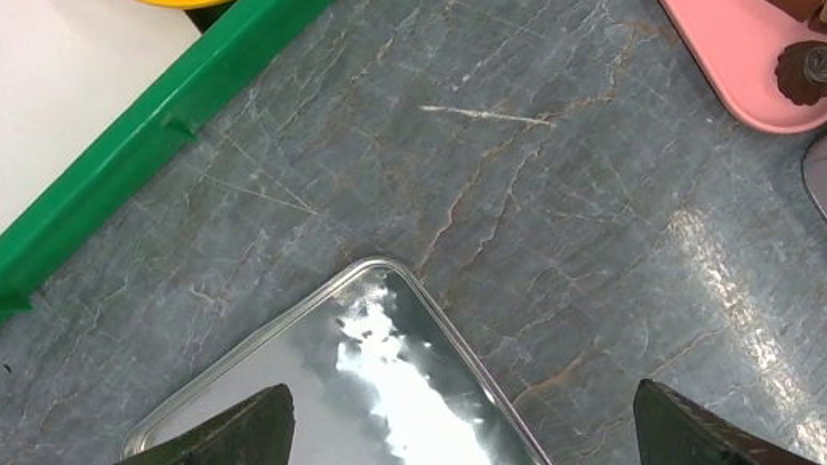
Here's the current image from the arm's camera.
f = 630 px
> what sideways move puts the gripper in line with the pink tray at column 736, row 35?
Right by 0.131 metres
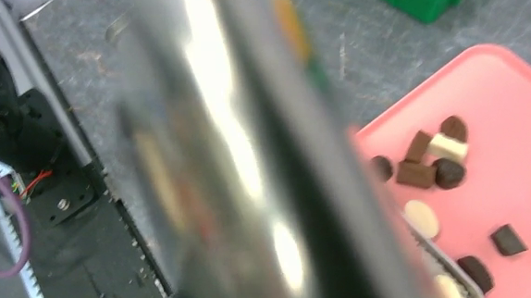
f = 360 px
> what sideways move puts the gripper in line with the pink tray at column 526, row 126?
Right by 0.253 metres
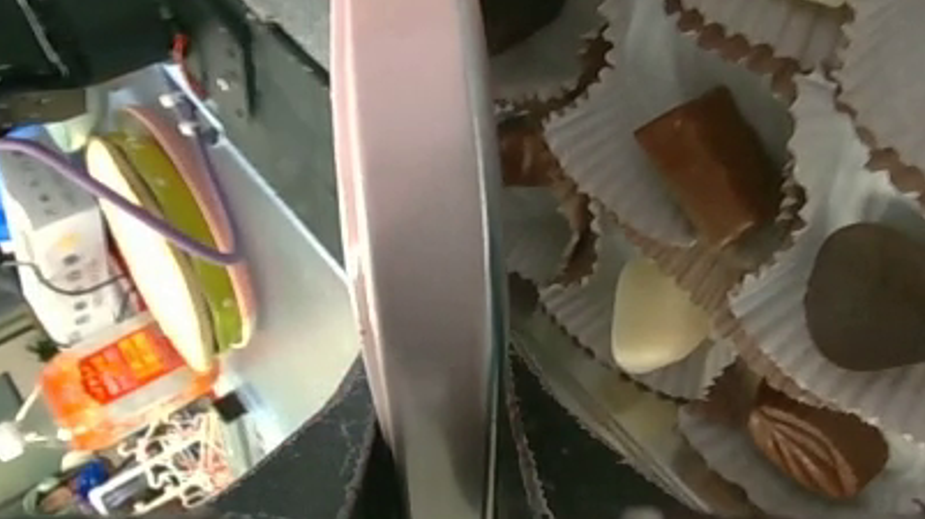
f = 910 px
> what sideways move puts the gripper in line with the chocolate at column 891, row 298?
Right by 0.095 metres
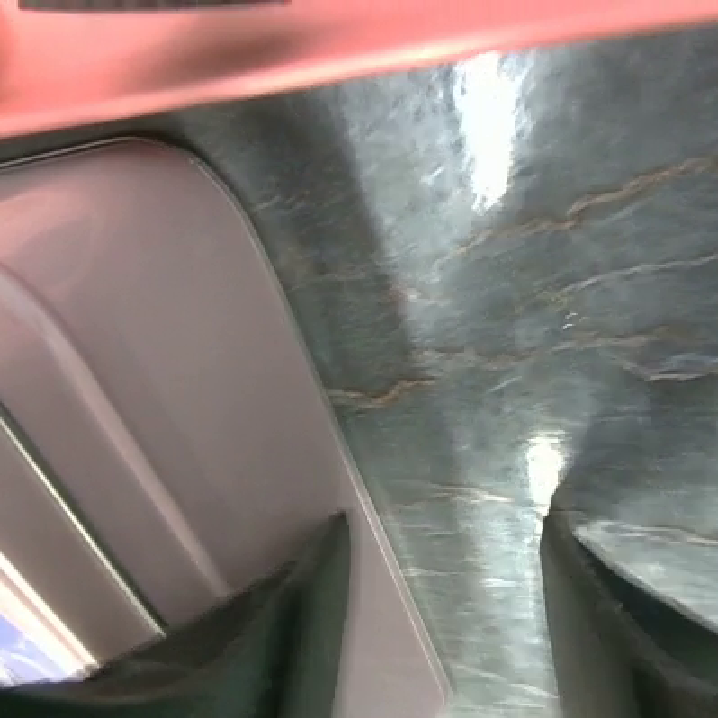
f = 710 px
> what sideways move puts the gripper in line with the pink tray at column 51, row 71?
Left by 0.064 metres
